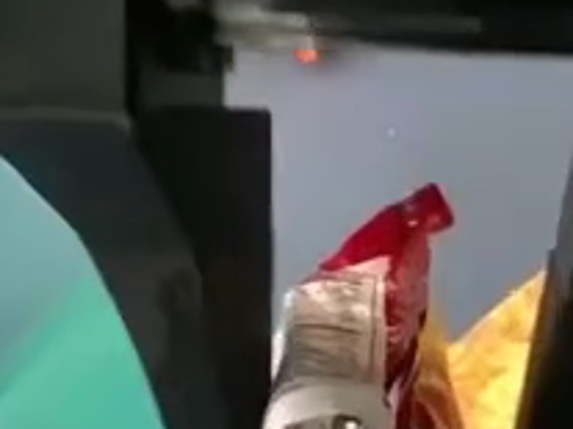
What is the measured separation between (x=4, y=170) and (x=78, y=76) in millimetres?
226

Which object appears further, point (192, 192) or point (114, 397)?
point (114, 397)

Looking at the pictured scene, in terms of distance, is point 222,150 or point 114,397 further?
point 114,397

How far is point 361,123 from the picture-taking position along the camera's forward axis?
33.5 cm

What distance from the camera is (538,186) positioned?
272mm

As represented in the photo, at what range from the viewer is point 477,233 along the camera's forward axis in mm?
270

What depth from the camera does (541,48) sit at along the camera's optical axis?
11.4 cm

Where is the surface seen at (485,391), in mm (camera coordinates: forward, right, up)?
(194, 44, -39)

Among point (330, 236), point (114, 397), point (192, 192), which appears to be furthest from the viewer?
point (330, 236)

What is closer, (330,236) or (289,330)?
(289,330)

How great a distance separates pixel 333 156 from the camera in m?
0.330

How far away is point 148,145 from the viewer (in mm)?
107

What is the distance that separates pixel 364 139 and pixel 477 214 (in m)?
0.066

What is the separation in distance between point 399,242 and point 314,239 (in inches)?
6.49

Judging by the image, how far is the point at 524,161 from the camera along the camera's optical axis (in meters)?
0.282

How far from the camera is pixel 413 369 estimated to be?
0.122 metres

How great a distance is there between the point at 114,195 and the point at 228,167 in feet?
0.076

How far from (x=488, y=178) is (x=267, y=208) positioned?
0.156 m

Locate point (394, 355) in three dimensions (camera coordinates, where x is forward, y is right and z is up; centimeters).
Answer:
(12.0, 1.5, -1.9)

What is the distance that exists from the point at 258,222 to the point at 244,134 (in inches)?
0.53

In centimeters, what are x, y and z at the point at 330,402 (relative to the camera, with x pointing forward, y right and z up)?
(11.0, 0.6, -2.4)

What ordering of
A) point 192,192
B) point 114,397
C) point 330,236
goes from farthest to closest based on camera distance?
point 330,236 > point 114,397 > point 192,192

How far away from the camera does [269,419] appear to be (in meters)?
0.111
